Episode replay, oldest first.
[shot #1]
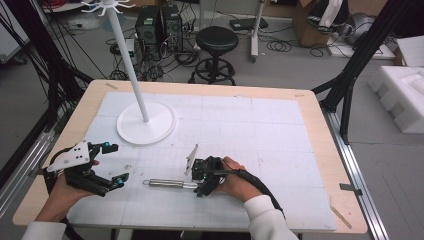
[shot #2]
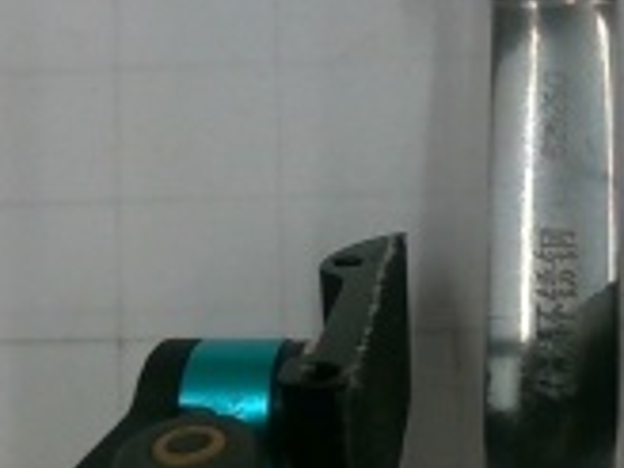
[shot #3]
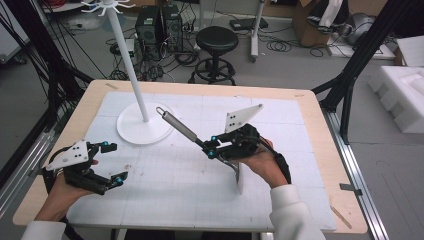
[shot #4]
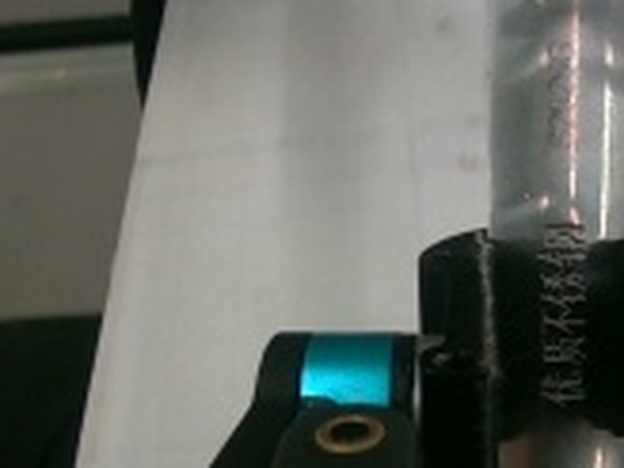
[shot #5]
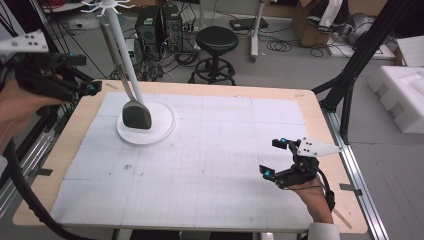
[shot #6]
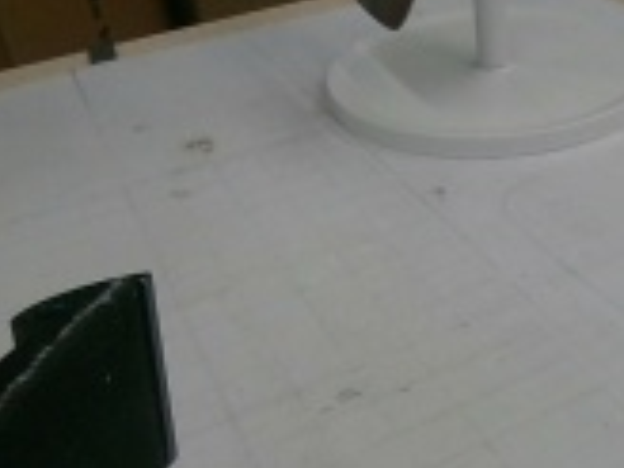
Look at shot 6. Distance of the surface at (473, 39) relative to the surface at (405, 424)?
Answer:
0.350 metres or so.
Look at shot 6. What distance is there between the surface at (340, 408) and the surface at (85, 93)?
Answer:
Approximately 0.387 metres.
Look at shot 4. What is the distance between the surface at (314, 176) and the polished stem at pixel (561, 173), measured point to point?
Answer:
Somewhere around 0.272 metres.
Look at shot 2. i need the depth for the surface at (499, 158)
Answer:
Around 0.105 metres.
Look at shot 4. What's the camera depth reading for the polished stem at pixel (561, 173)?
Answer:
About 0.096 metres.
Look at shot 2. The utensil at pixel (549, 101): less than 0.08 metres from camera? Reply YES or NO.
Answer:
NO.
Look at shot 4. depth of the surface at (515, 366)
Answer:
0.100 metres from the camera.
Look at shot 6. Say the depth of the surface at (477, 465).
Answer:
The depth is 0.259 metres.
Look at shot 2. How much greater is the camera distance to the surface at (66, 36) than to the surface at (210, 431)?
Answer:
0.060 metres, approximately.
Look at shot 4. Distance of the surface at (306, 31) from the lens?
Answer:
Maybe 0.439 metres.
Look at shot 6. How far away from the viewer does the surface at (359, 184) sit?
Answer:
Looks like 0.436 metres.
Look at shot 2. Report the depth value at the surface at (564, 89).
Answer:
Around 0.103 metres.
